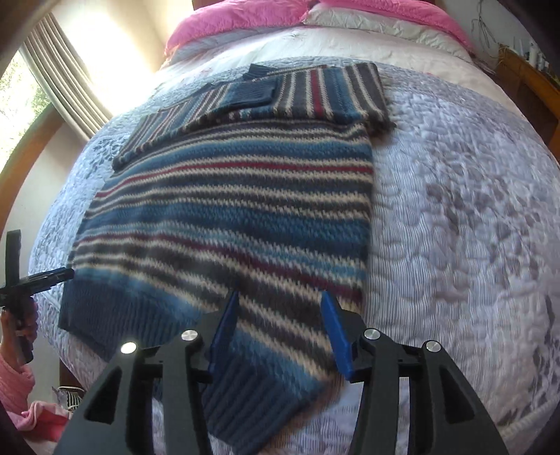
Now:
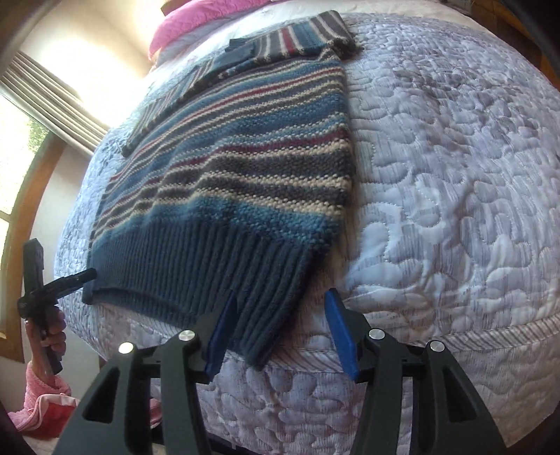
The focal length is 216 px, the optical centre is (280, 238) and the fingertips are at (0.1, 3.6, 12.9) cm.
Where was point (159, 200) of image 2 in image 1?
[146, 276]
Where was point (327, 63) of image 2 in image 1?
[356, 149]
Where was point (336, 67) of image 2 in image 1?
[366, 162]
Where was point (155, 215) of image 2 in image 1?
[143, 293]
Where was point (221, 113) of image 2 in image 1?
[225, 181]
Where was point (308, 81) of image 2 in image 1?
[332, 175]
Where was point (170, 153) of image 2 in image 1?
[162, 209]
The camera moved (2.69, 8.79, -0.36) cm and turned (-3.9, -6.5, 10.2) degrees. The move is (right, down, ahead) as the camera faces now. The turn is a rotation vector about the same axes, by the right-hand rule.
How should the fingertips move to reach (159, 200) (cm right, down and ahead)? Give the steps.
Match in image 1: (146, 276)
Lens distortion: too large to triangulate
Estimated depth ≈ 20.5 cm
Right of the camera ≈ -13.2 cm
Down from the camera ≈ -4.2 cm
From the fingertips = (right, down, depth) - fingertips = (-13.2, -4.2, 20.5) - (0.1, 3.6, 12.9) = (-13.3, -7.8, 7.6) cm
If I closed now, would that point be between the fingertips? no
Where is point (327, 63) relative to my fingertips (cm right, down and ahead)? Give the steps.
Match in image 1: (356, 149)
Lens distortion: too large to triangulate
Estimated depth ≈ 18.9 cm
Right of the camera ≈ 5.5 cm
Down from the camera ≈ -21.0 cm
From the fingertips = (right, down, depth) - fingertips = (5.5, -21.0, 18.9) - (0.1, 3.6, 12.9) = (5.4, -24.6, 6.0) cm
If I closed now, would that point be between the fingertips? no
